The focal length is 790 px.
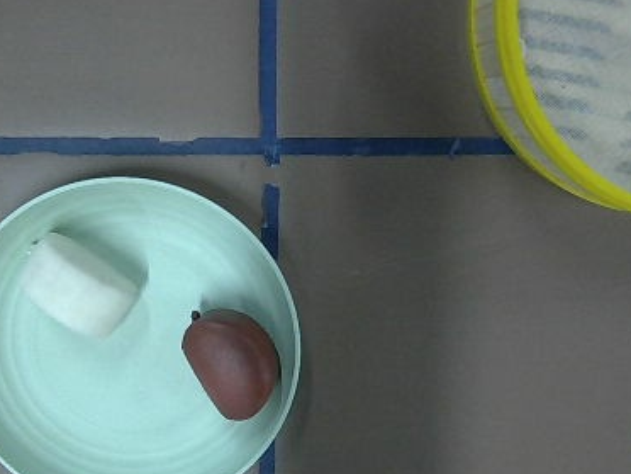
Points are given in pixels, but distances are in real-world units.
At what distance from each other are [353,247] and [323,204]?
0.103 ft

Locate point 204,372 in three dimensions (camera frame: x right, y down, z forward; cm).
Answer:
(-6.2, 7.5, 43.0)

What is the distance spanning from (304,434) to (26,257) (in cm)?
20.1

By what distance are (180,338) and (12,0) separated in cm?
21.4

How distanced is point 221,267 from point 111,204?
0.073 m

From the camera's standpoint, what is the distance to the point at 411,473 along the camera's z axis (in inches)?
19.53

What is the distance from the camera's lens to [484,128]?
1.532 feet

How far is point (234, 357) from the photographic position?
428 mm

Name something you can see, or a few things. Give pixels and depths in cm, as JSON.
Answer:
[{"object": "brown bun", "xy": [233, 362], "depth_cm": 42.8}, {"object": "white bun", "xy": [87, 286], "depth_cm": 42.1}]

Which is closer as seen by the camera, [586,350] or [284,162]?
[284,162]

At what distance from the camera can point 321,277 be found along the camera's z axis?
473 millimetres

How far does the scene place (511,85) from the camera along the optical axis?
40.5 centimetres

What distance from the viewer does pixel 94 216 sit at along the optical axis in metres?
0.448

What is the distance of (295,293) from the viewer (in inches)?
18.62

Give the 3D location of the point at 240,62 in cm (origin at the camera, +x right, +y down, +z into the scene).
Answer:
(-4.3, -9.9, 45.0)

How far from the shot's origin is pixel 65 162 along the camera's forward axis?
0.450 m

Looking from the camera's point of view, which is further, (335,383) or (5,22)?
(335,383)
